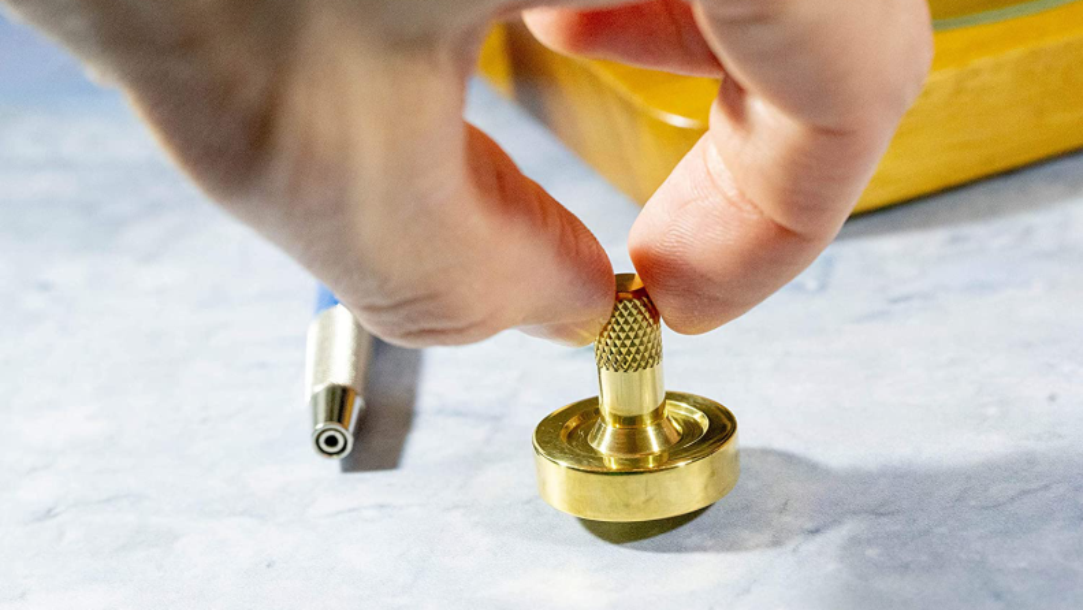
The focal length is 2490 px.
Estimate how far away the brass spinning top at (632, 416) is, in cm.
33.9
